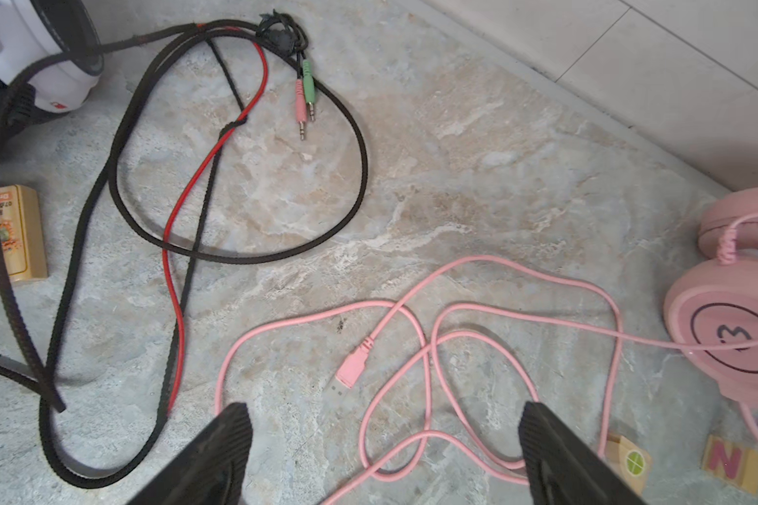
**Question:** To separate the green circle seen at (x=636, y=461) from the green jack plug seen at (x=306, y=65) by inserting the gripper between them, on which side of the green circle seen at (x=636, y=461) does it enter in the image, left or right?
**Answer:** left

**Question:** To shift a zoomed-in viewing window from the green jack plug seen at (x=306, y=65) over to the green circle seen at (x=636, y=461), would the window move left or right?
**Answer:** right

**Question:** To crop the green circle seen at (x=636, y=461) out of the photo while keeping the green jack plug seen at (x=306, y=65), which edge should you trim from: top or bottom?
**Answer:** bottom

